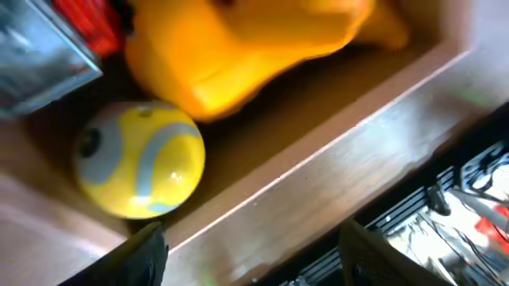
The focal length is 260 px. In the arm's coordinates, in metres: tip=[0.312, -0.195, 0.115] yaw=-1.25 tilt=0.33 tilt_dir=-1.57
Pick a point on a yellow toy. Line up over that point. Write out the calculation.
Yellow toy: pixel (140, 152)
Spot straight below the gripper: (203, 103)
Offset right in the picture: about -0.035 m
Offset up in the picture: about 0.024 m, after correcting for the viewing angle (in raw pixels, the point is below the landing spot)
Picture right, in the arm's axes = (cos(yaw), sin(yaw)) = (cos(-1.25), sin(-1.25)) = (0.315, -0.949)
Picture up, in the arm's axes = (-sin(yaw), cos(yaw)) = (0.949, 0.315)
Move = offset right * picture right + offset up * picture up = -0.035 * (0.315, -0.949) + 0.024 * (0.949, 0.315) = (0.012, 0.041) m
Target = tip + move = (0.312, -0.195) + (0.012, 0.041) = (0.324, -0.154) m
Distance to move = sqrt(0.012^2 + 0.041^2) = 0.043 m
Already lined up (within 0.02 m)? 0.043 >= 0.02, so no
